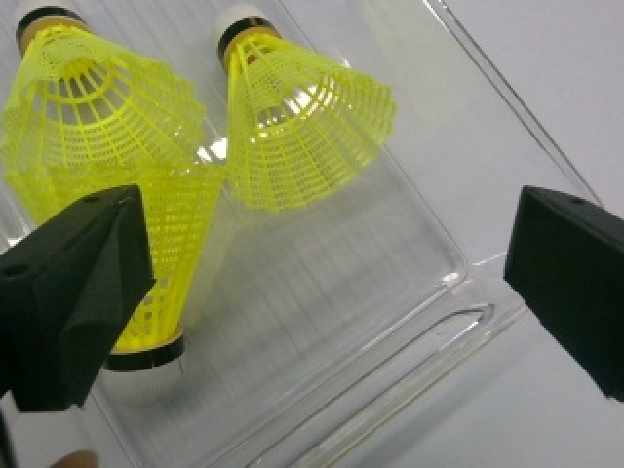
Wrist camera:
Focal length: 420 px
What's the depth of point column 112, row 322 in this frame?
approximately 80 mm

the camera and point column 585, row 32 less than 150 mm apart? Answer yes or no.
no

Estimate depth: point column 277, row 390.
approximately 163 mm

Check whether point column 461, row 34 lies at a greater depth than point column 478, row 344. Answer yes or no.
yes

